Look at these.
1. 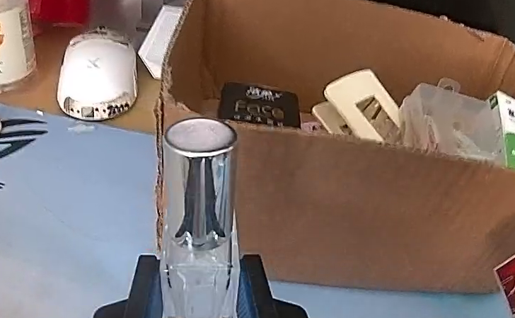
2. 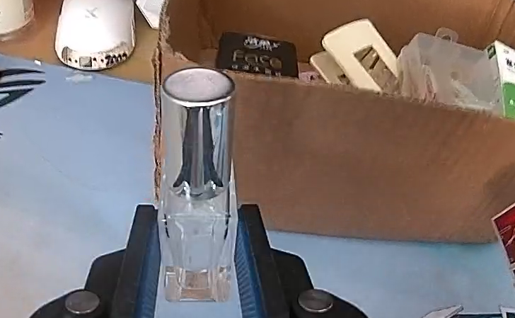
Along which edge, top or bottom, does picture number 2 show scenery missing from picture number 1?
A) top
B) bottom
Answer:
B) bottom
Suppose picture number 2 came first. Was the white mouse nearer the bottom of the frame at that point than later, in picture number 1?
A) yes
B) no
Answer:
B) no
